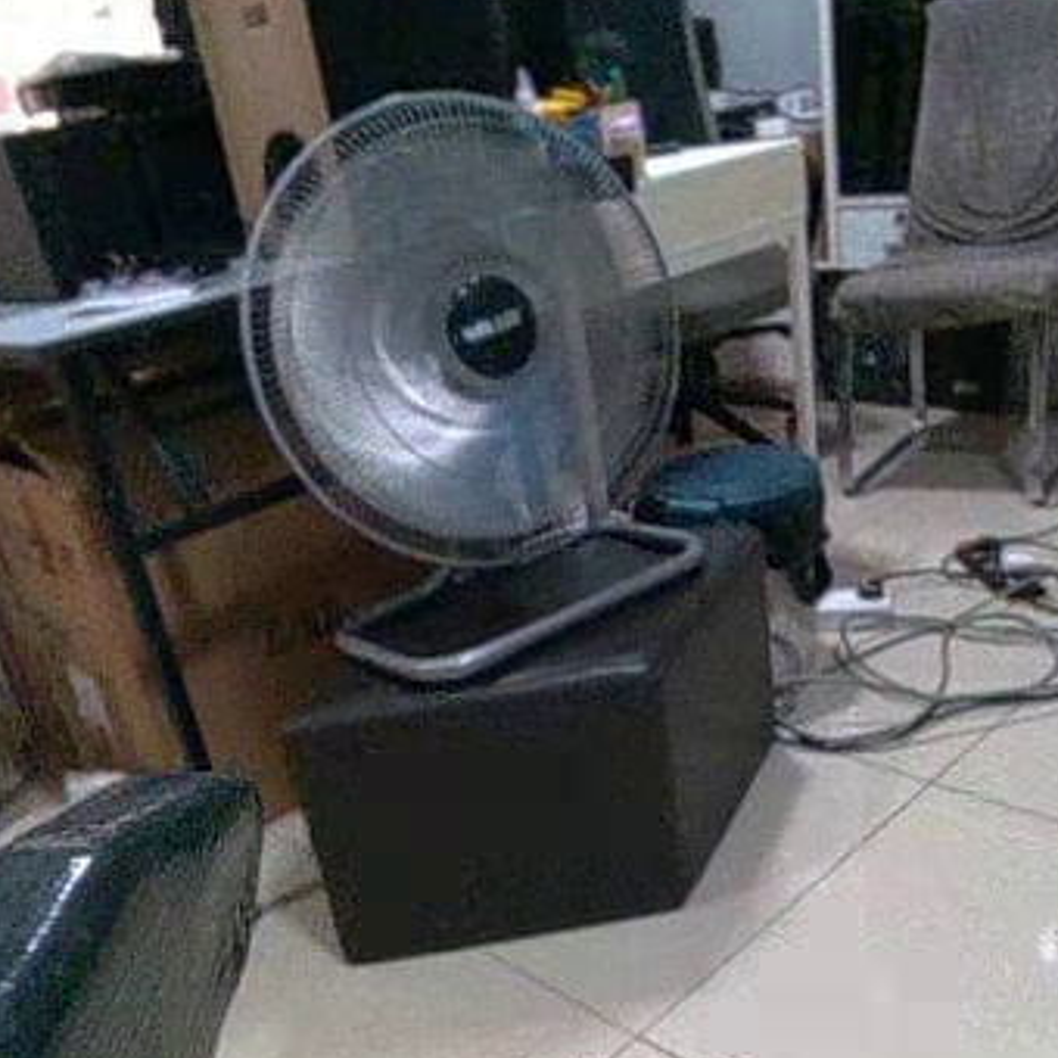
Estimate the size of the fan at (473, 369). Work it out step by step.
True size ≈ 50.8 cm
Edges: (383, 100), (561, 631)
Size in pixels = √((561 - 383)² + (631 - 100)²) = 560 px
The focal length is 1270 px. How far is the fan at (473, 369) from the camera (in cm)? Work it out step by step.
Distance = focal length · true size / size in pixels = 1270 · 50.8 / 560 = 115.2 cm
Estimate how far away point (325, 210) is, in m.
1.130
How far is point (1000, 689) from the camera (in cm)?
160.3
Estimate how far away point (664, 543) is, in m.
1.376
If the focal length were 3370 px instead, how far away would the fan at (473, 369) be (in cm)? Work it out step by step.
Distance = focal length · true size / size in pixels = 3370 · 50.8 / 560 = 305.7 cm
